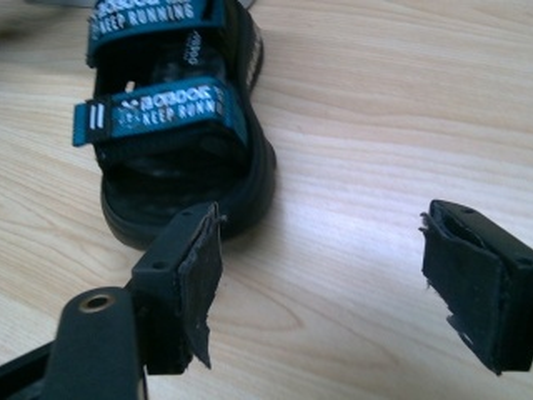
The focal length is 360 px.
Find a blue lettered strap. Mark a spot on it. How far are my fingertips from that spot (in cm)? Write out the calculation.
Where the fingertips would meet: pixel (321, 221), depth ≈ 11.2 cm
Blue lettered strap: pixel (162, 107), depth ≈ 14.3 cm
Forward = object depth − fingertip depth = 14.3 − 11.2 = 3.1 cm
Right of the fingertips ≈ -6.0 cm
Down from the fingertips ≈ -4.3 cm
Distance = √(forward² + right² + down²) = √(3.1² + (-6.0)² + (-4.3)²) = 8.0 cm
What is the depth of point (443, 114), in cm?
20.1
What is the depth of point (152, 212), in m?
0.149
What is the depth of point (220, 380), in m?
0.144
